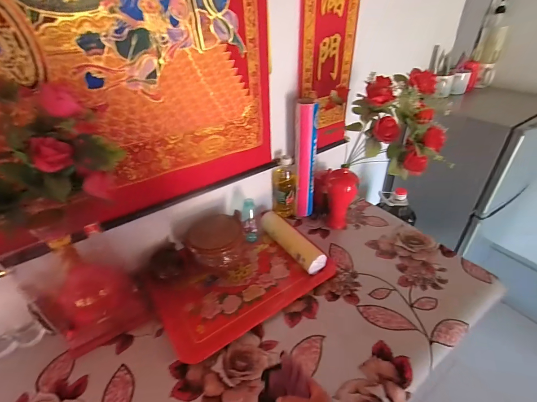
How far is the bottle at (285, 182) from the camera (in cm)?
90.1
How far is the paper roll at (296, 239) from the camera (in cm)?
81.6
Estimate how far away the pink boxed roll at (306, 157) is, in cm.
85.7
